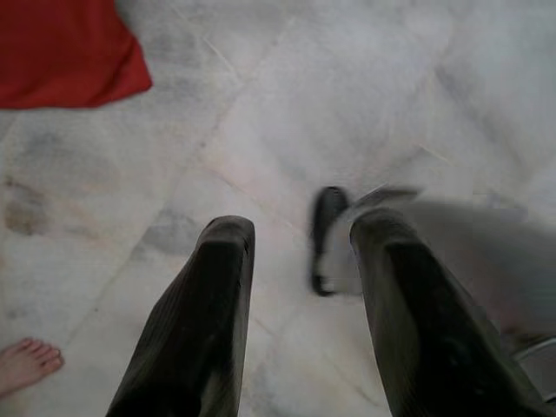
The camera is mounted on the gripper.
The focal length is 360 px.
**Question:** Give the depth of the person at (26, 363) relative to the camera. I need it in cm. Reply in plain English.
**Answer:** Approximately 66.6 centimeters.

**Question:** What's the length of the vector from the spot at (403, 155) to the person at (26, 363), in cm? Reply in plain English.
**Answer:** They're about 80.2 centimeters apart.

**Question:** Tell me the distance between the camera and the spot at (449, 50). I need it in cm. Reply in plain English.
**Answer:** 59.5 centimeters from the camera.

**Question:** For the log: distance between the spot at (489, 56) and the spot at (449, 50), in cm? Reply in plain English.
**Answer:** It's about 6.8 centimeters.

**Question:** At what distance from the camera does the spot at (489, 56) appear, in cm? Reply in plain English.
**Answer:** Looks like 59.3 centimeters.

